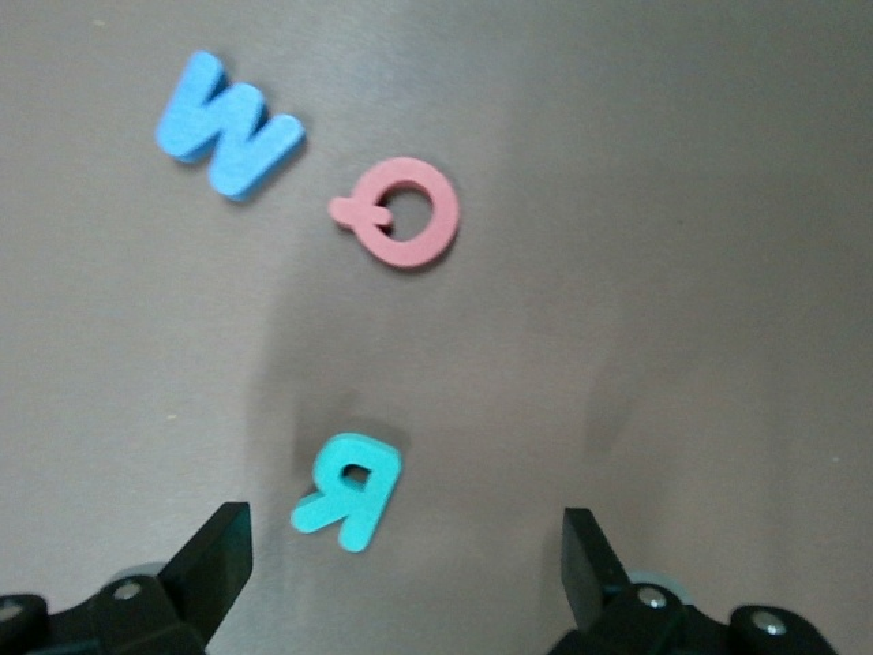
Query: I need to know whether the small blue foam letter at (341, 498) is less than 4 cm from the hand's fingertips.
[A] Yes
[B] No
Result: [A] Yes
Query: Robot, how far are your fingertips from the blue zigzag letter at (208, 115)?
[A] 14.0 cm
[B] 6.8 cm
[C] 29.0 cm
Result: [A] 14.0 cm
